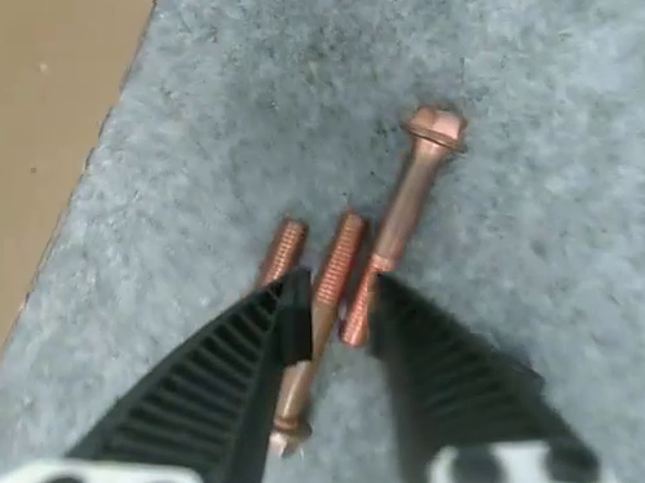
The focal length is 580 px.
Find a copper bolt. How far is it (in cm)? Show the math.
Location: (290, 433)
Edge pixels: (282, 455), (350, 212)
Size in the image = sqrt((350 - 282)**2 + (455 - 212)**2) = 252 px
Actual size ~ 7.3 cm
Distance from the camera = focal length * actual size / size in the image = 580 * 7.3 / 252 = 16.8 cm
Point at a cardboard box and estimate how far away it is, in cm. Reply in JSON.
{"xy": [40, 21], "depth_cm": 15.1}
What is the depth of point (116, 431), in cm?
8.2
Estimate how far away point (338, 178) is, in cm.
18.4
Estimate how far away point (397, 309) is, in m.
0.098
